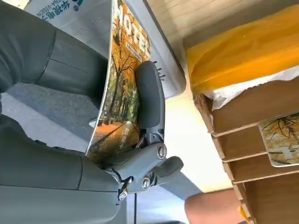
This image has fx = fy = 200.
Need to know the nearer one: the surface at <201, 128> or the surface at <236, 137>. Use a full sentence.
Measured from the camera, the closer of the surface at <201, 128> and the surface at <236, 137> is the surface at <236, 137>.
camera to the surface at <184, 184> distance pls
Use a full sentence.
The camera is separated from the surface at <184, 184> by 283.1 cm.
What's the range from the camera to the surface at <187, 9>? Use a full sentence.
The z-distance from the camera to the surface at <187, 9> is 16.1 cm.
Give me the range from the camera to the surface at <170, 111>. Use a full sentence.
Seen from the camera, the surface at <170, 111> lies at a depth of 25.3 cm.
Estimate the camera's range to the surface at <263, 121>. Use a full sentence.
Looking through the camera, the surface at <263, 121> is about 13.9 cm away.
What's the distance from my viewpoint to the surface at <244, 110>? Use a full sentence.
In this image, the depth of the surface at <244, 110> is roughly 14.8 cm.
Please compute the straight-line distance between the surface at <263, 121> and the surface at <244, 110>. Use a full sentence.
As the crow flies, the surface at <263, 121> to the surface at <244, 110> is 1.4 cm.
